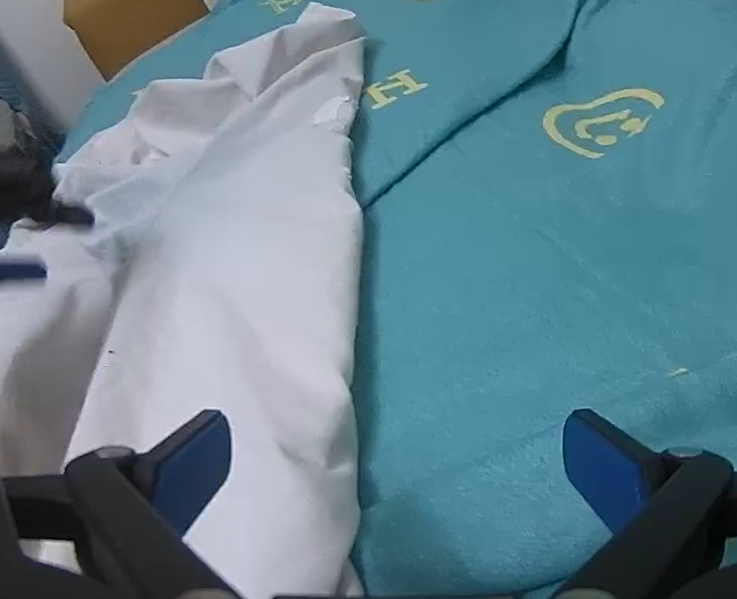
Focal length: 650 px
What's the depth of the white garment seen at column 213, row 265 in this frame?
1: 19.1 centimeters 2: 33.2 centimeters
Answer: 2
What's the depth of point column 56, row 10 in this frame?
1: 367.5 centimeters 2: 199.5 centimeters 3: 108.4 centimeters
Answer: 3
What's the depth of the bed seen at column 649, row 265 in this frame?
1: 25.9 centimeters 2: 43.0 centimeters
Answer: 1
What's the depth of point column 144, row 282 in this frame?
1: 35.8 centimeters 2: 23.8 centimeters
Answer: 1
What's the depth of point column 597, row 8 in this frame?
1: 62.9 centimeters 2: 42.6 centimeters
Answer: 2
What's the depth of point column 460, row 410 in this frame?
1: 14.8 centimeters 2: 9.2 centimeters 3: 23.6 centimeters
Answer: 3
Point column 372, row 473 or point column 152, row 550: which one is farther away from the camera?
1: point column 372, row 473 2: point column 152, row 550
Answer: 1
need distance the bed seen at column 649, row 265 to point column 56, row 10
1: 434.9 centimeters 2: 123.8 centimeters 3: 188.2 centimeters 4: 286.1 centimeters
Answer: 2
